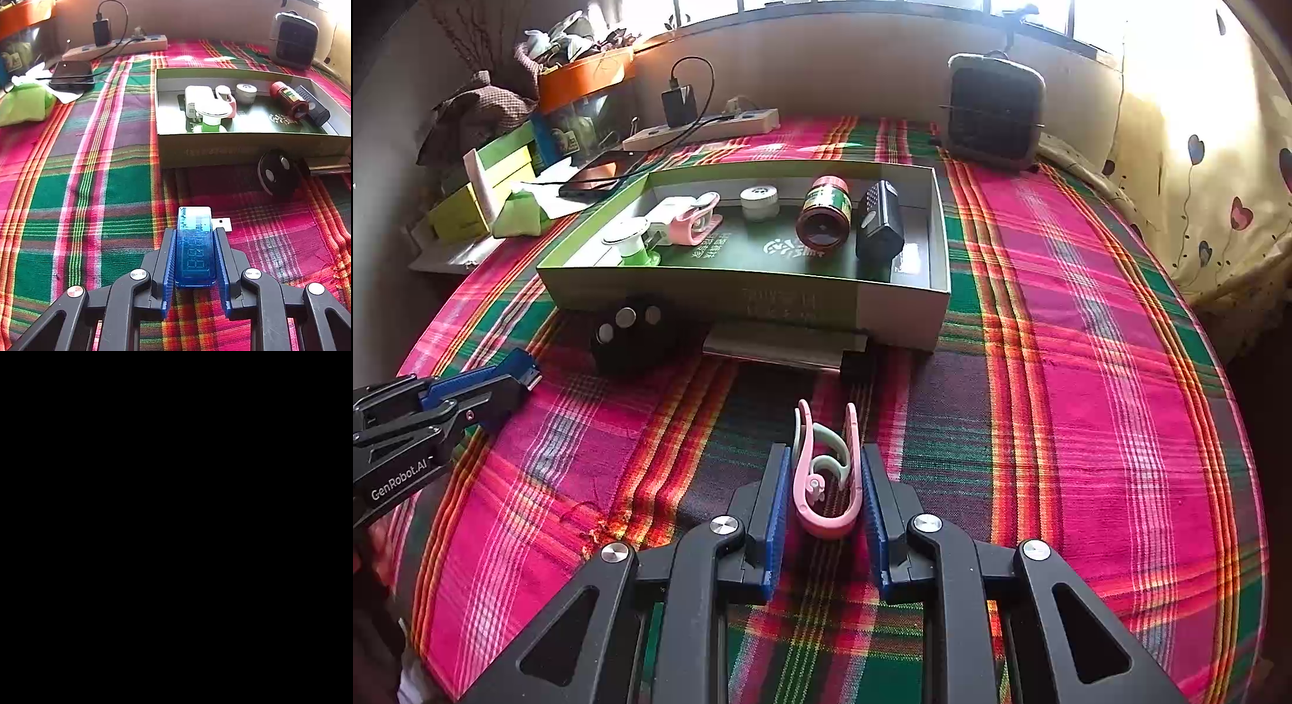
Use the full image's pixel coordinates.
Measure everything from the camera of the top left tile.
farther from lens, pixel column 342, row 287 or the plaid cloth at column 57, row 187 ... the plaid cloth at column 57, row 187
Distance (the plaid cloth at column 57, row 187, the translucent blue USB meter at column 194, row 244) ... 13.3 cm
the translucent blue USB meter at column 194, row 244 camera range ... 11.0 cm
estimated depth of pixel column 146, row 279 ... 7.5 cm
depth reading for pixel column 231, row 297 ... 6.6 cm
pixel column 238, row 68/pixel column 105, row 204 closer to camera ... pixel column 105, row 204
Euclidean distance pixel column 146, row 279 to pixel column 333, row 266 ... 13.7 cm
pixel column 226, row 72 depth beyond pixel column 333, row 266 ... 14.0 cm
